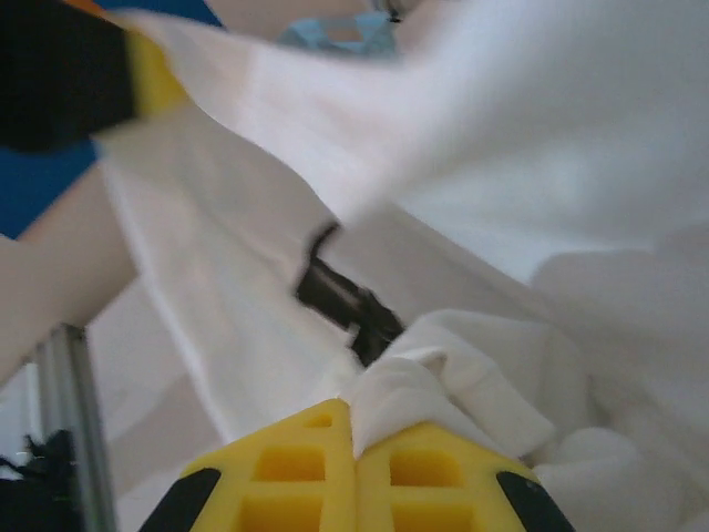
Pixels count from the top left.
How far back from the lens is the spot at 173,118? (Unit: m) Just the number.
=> 0.209
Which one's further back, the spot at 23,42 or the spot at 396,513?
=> spot at 23,42
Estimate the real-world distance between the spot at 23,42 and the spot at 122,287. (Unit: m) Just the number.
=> 0.586
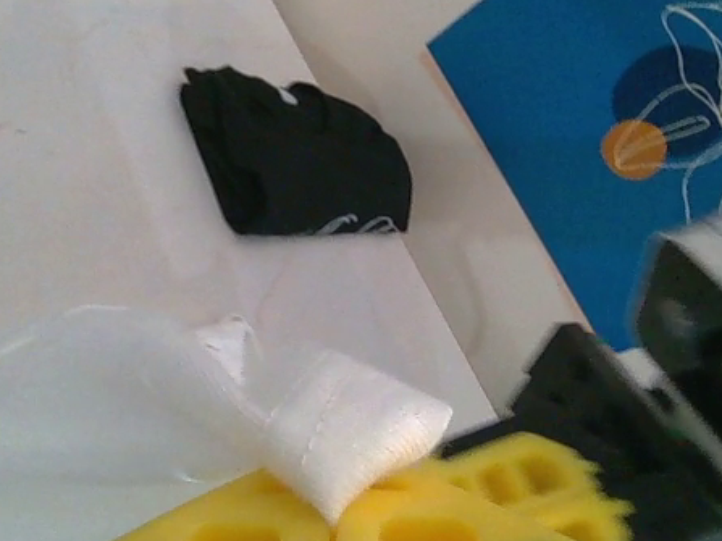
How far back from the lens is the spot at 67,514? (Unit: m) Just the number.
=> 0.361
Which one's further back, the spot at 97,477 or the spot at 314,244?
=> spot at 314,244
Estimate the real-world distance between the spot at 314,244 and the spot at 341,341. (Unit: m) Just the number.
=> 0.102
